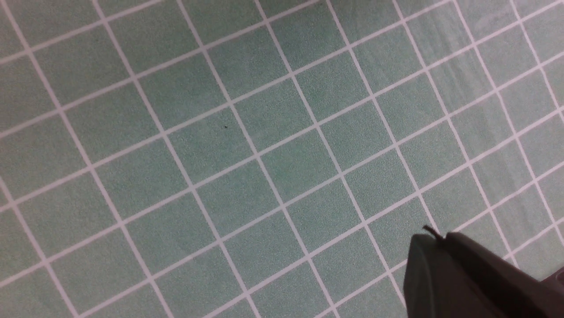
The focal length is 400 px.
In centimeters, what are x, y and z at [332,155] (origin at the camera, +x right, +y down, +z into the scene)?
(3.5, -0.7, 28.7)

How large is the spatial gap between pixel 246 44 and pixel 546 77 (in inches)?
9.76

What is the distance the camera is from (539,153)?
1.065ft

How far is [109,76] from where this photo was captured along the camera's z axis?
0.844 ft

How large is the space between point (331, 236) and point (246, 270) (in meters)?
0.064

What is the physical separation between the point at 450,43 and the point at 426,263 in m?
0.260

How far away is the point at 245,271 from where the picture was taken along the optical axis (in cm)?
27.0

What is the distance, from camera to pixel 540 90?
0.327 metres

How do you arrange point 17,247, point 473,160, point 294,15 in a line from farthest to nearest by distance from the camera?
point 473,160, point 294,15, point 17,247

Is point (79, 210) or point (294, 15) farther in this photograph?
point (294, 15)

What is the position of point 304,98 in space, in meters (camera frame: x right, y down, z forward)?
(0.014, -0.047, 0.284)

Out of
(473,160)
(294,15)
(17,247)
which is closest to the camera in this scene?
(17,247)

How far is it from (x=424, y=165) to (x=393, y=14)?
0.117 m

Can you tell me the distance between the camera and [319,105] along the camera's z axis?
0.286 metres

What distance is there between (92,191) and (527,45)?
0.347 meters

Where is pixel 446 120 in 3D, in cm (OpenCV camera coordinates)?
(12.5, -3.4, 30.7)

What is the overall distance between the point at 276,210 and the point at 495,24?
0.758ft

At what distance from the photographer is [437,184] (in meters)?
0.304

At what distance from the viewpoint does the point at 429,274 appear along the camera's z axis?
0.096 m

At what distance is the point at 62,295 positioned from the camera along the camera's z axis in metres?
0.246

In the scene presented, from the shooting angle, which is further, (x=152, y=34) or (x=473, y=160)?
(x=473, y=160)

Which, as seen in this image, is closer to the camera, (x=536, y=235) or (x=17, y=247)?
(x=17, y=247)

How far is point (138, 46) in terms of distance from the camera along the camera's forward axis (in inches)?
10.31
